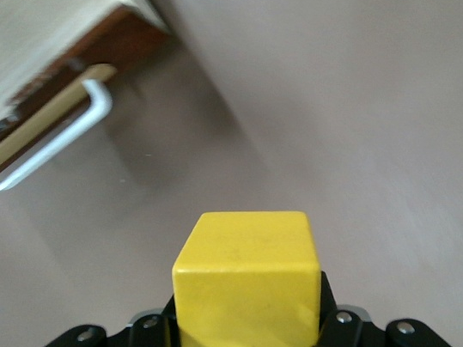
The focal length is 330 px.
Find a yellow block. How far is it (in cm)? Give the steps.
Pixel: (246, 272)
Endpoints: (174, 292), (319, 292)
Span in pixels = 319 - 174 = 145 px
Physical span ~ 4.9 cm
Distance = focal length * physical span / span in pixels = 330 * 4.9 / 145 = 11.2 cm
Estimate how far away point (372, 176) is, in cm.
42.1
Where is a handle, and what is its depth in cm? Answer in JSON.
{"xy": [100, 96], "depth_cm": 32.6}
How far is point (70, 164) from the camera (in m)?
0.49
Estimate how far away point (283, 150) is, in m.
0.44
